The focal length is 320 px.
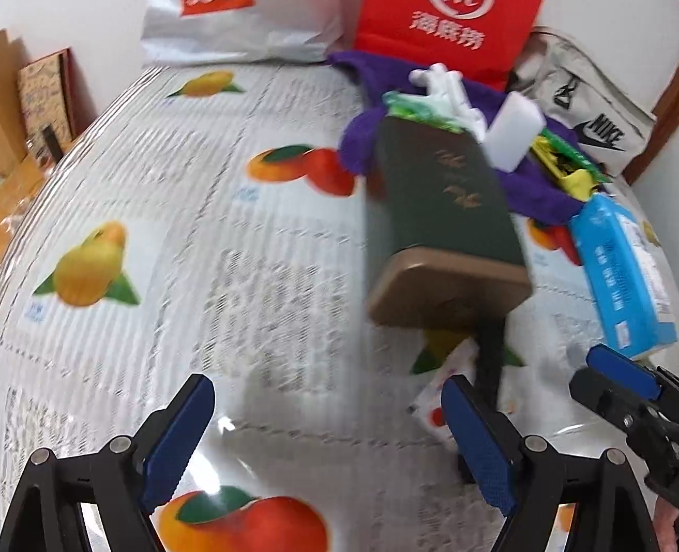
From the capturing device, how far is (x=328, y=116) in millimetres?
277

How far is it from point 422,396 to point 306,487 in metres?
0.078

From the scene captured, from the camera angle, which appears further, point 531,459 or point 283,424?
point 283,424

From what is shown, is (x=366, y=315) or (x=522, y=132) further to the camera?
(x=522, y=132)

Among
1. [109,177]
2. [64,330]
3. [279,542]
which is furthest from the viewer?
[109,177]

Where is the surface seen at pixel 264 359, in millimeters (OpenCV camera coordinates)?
(-38, 42, 155)

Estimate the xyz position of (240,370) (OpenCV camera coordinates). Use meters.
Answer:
(-0.049, 0.047, 0.149)

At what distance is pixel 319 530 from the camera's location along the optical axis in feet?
0.375

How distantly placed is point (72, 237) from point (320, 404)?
0.663 ft

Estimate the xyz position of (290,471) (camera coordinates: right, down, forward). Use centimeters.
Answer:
(-2.2, 9.1, 12.8)

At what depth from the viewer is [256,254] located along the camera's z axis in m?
0.186

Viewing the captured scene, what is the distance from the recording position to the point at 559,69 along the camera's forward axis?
0.324 meters

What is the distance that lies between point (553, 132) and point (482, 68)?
139 millimetres

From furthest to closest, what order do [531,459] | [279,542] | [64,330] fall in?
1. [64,330]
2. [279,542]
3. [531,459]

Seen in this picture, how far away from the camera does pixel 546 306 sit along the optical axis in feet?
0.708

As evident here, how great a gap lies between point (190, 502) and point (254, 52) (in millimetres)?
414

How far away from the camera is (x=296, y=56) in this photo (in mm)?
317

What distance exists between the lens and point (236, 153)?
0.229 metres

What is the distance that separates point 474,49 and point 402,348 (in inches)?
16.07

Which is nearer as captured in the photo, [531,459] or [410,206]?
[531,459]

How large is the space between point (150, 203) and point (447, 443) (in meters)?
0.241

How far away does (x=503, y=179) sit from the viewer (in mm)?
230

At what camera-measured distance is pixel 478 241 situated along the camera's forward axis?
0.142 meters
